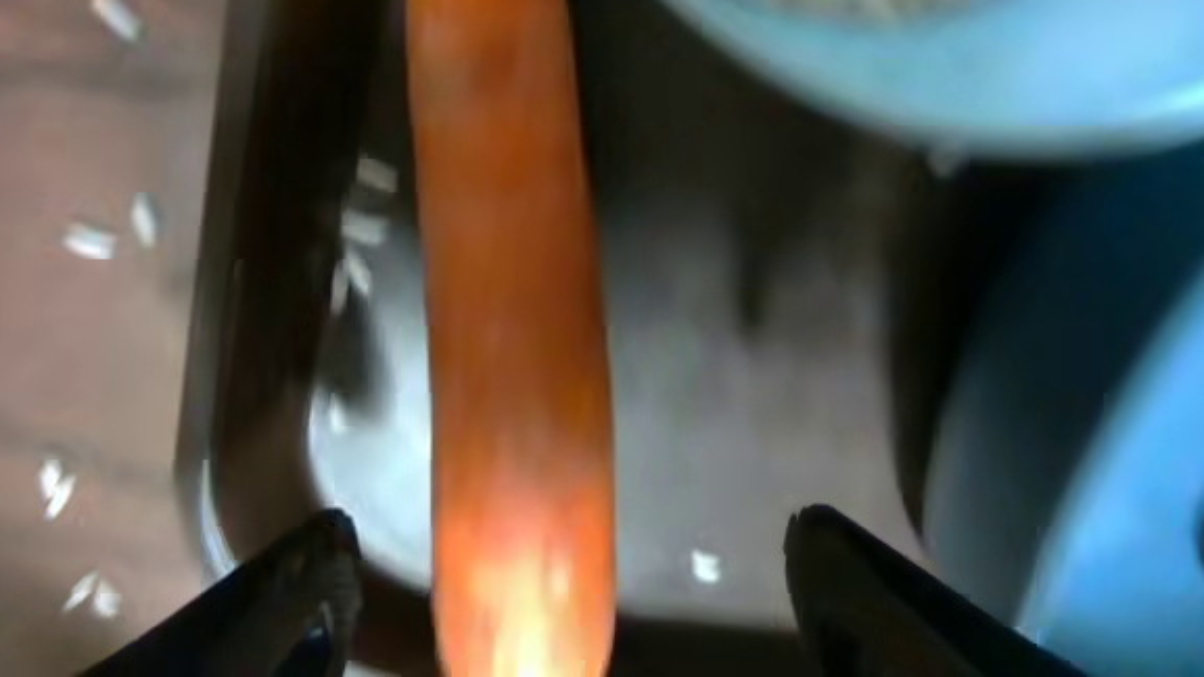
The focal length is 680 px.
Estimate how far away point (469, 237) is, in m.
0.083
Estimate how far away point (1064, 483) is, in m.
0.091
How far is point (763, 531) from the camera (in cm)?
14.0
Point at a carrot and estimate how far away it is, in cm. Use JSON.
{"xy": [519, 372], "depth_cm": 8.5}
